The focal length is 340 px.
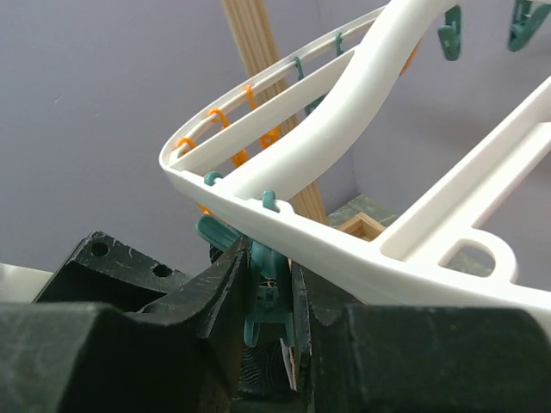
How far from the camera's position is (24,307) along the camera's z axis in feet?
0.11

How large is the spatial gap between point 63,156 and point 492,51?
0.61m

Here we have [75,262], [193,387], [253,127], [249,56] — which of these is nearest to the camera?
[193,387]

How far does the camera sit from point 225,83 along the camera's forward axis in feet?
1.91

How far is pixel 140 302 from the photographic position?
173mm

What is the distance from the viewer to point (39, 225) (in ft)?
1.76

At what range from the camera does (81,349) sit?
0.103 ft

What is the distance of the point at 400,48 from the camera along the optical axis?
0.17 meters

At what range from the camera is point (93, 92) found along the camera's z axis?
1.632 ft

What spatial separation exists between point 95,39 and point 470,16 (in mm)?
497

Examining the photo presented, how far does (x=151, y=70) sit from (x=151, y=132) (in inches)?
3.83

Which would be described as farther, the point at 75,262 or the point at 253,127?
the point at 253,127

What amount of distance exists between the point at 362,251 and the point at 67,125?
0.55 meters

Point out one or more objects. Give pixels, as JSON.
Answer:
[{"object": "teal peg", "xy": [275, 288]}]

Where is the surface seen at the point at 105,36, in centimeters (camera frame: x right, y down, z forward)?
(-25.2, -24.0, 47.7)

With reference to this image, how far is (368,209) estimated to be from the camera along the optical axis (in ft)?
2.54

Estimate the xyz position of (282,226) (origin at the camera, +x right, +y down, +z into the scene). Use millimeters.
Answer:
(0, 8, 118)

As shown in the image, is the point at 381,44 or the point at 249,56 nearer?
the point at 381,44
